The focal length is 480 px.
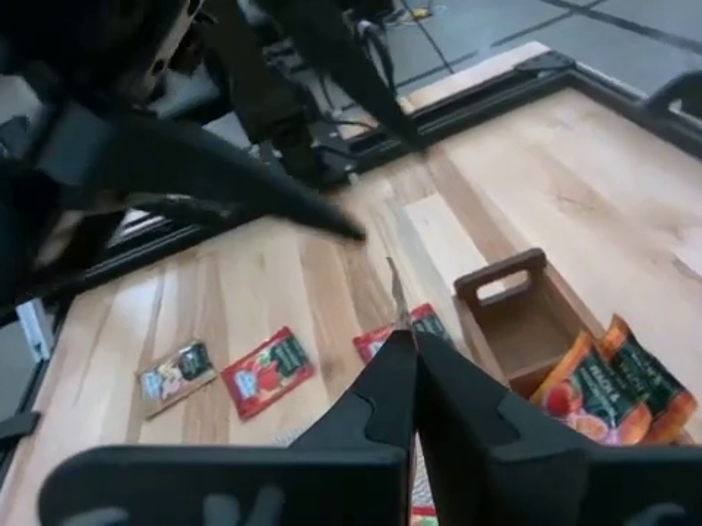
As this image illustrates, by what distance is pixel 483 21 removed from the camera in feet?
10.358

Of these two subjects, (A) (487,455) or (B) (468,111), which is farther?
(B) (468,111)

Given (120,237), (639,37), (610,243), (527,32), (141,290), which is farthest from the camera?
(527,32)

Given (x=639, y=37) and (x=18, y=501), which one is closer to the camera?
(x=18, y=501)

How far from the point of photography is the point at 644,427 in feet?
0.749

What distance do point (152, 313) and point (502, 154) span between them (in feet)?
1.479

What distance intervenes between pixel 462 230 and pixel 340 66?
36.9cm

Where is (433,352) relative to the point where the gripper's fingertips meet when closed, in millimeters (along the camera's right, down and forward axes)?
(2, -2, -18)

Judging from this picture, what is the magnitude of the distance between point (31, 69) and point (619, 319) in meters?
0.287

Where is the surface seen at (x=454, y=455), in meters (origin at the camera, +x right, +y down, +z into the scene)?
(0.016, 0.030, 0.072)

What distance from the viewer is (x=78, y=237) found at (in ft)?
0.504

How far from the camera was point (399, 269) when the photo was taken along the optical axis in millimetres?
471

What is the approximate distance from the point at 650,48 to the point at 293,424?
2.692 meters

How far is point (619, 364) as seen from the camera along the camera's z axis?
25.4cm

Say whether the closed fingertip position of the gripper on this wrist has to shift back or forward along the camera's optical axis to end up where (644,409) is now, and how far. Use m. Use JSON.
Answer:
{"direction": "forward", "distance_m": 0.124}

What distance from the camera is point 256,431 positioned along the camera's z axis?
389 millimetres

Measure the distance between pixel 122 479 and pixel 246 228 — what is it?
604 millimetres

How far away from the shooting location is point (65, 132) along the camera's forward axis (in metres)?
0.124

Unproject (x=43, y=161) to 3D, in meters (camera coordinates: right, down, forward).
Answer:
(-0.081, -0.027, 0.127)

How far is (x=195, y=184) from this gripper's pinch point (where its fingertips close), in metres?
0.076

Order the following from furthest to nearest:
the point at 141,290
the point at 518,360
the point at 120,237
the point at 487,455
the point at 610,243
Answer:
the point at 120,237 → the point at 141,290 → the point at 610,243 → the point at 518,360 → the point at 487,455

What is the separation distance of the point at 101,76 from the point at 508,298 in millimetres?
307

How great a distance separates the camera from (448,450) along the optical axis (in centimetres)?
7.5

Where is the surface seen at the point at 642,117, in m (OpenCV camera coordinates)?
(0.311, -0.155, 0.492)

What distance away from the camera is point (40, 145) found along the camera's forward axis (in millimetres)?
126

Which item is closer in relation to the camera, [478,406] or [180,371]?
[478,406]

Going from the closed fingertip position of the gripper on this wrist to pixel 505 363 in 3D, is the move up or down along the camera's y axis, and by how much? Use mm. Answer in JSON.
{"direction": "down", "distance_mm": 56}
